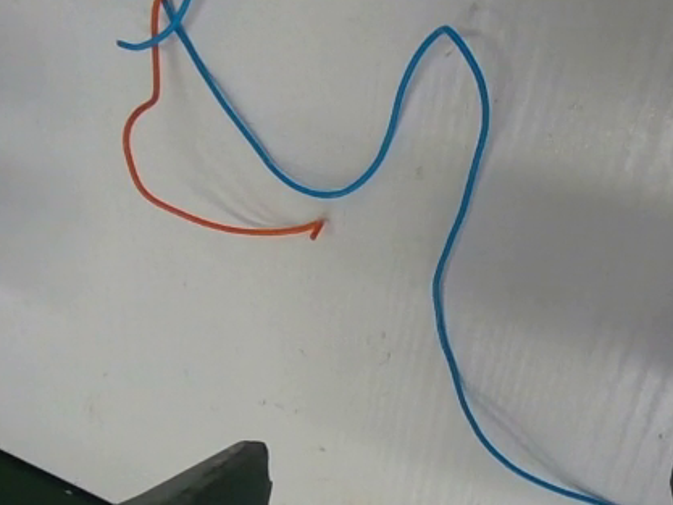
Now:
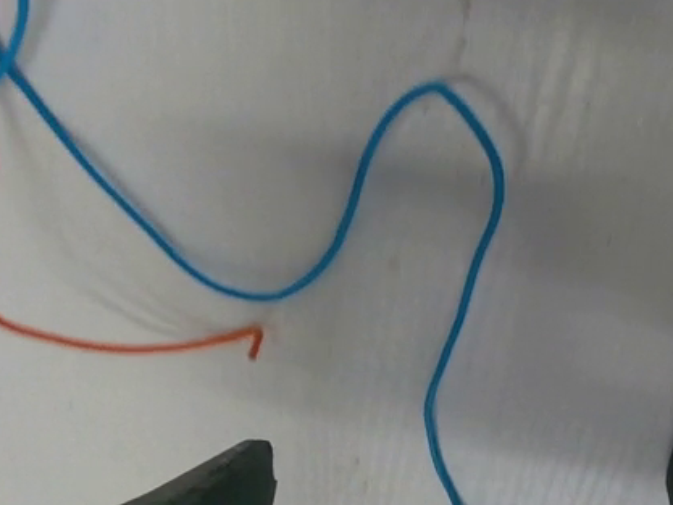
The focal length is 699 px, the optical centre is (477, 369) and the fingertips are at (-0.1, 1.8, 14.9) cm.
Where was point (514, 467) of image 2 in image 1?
[502, 344]
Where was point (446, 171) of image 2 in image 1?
[457, 101]
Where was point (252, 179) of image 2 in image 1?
[326, 106]
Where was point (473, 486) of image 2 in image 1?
[472, 360]
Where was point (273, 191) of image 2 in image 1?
[339, 114]
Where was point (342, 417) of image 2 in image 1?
[375, 293]
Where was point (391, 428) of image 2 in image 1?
[410, 306]
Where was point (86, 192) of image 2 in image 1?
[215, 112]
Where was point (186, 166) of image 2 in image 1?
[282, 96]
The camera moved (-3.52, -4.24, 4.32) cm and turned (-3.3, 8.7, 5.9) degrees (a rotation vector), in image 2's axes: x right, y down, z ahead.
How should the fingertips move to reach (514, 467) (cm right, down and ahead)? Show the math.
Match in image 1: (502, 344)
Lens distortion: small
Without the rotation = (502, 344) rotated by (3.3, -8.7, -5.9) degrees = (391, 306)
Parallax in y = 306 - 467 = -161 px
Pixels from centre = 306 - 369 = -63 px
Depth = (focal length × move down - pixels from centre × move ahead) / parallax = (699 × (-4.24) - (-63) × 4.32) / (-161) = (-2963.76 - (-272.16)) / (-161) = -2691.6 / (-161) = 16.7 cm
Right of the camera = (x - centre x) × depth / focal length = (514 - 477) × 16.7 / 699 = 0.9 cm
Down from the camera = (y - centre y) × depth / focal length = (467 - 369) × 16.7 / 699 = 2.3 cm
From the fingertips = (right, down, depth) - fingertips = (0.9, 2.3, 16.7) - (-0.1, 1.8, 14.9) = (1.0, 0.5, 1.8) cm
Between the fingers? maybe
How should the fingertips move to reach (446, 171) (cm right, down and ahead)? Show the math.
Match in image 1: (457, 101)
Lens distortion: small
Without the rotation = (457, 101) rotated by (3.3, -8.7, -5.9) degrees = (317, 57)
Parallax in x = 317 - 446 = -129 px
Pixels from centre = 317 - 477 = -160 px
Depth = (focal length × move right - pixels from centre × move ahead) / parallax = (699 × (-3.52) - (-160) × 4.32) / (-129) = (-2460.48 - (-691.2)) / (-129) = -1769.28 / (-129) = 13.7 cm
Right of the camera = (x - centre x) × depth / focal length = (446 - 477) × 13.7 / 699 = -0.6 cm
Down from the camera = (y - centre y) × depth / focal length = (171 - 369) × 13.7 / 699 = -3.9 cm
From the fingertips = (right, down, depth) - fingertips = (-0.6, -3.9, 13.7) - (-0.1, 1.8, 14.9) = (-0.5, -5.7, -1.2) cm
Between the fingers? no
